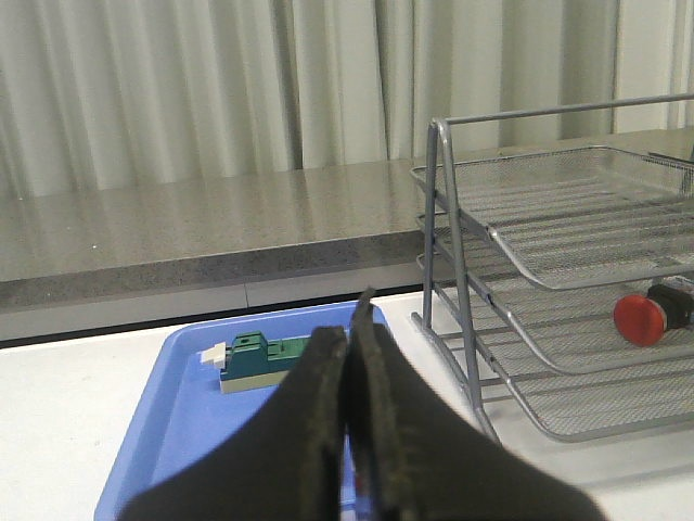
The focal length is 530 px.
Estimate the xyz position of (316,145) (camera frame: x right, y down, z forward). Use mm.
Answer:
(-75, -213, 1252)

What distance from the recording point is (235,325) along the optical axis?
663 millimetres

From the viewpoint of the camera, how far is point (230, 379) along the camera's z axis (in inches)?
22.16

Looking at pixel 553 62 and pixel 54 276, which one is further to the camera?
pixel 553 62

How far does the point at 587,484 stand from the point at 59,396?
537 millimetres

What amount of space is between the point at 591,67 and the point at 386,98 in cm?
49.1

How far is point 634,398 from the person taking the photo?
475mm

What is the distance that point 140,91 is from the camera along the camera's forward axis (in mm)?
1184

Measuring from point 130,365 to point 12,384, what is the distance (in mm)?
133

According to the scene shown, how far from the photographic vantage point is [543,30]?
1212 mm

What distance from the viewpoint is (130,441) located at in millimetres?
467

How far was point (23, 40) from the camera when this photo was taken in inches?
44.82

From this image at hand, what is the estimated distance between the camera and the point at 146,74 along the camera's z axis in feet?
3.81

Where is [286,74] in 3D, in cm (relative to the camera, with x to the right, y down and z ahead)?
(-13.9, -36.9, 121.6)

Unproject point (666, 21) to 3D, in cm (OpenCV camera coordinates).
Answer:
(72.7, -49.0, 122.1)

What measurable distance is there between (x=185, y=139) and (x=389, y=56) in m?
0.50

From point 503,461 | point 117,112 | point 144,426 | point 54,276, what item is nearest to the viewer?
point 503,461

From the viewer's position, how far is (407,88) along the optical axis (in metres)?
1.22

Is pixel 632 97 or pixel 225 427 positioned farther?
pixel 632 97

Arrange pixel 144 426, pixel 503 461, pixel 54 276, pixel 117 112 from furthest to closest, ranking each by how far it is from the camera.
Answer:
pixel 117 112
pixel 54 276
pixel 144 426
pixel 503 461

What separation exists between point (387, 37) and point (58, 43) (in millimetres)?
712

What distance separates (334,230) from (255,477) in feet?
2.35

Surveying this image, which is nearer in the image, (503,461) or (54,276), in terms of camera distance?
(503,461)
